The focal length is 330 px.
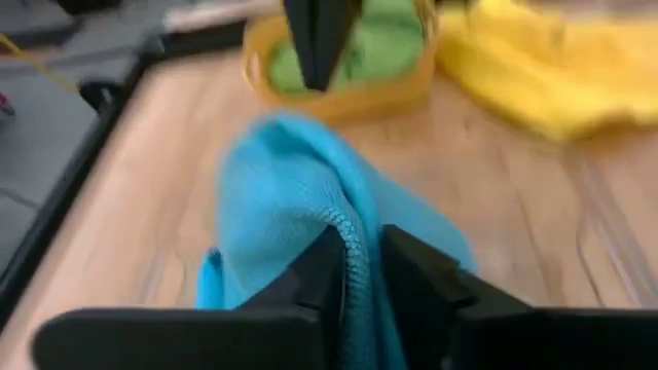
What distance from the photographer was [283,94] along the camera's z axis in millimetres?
341

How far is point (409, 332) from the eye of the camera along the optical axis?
80 millimetres

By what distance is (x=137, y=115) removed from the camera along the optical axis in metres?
0.470

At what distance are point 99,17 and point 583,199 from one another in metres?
3.848

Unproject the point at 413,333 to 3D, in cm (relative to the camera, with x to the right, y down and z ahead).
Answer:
(1.9, 3.4, 7.7)

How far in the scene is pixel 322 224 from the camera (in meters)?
0.104

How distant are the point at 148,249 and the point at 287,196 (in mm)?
285

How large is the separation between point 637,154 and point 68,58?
348.5cm

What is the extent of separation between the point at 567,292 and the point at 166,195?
385mm

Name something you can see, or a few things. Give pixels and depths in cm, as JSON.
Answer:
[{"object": "blue towel", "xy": [353, 242], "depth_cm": 9.3}]

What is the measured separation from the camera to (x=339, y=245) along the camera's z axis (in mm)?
89

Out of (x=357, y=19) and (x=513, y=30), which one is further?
(x=513, y=30)

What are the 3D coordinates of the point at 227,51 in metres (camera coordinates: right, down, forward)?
(-0.159, -0.208, 0.506)

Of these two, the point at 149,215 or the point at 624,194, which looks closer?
the point at 624,194

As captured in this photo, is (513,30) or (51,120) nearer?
(513,30)

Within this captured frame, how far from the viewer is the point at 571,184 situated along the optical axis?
0.278m

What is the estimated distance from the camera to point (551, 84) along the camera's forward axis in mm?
287

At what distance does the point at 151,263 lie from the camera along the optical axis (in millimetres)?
326
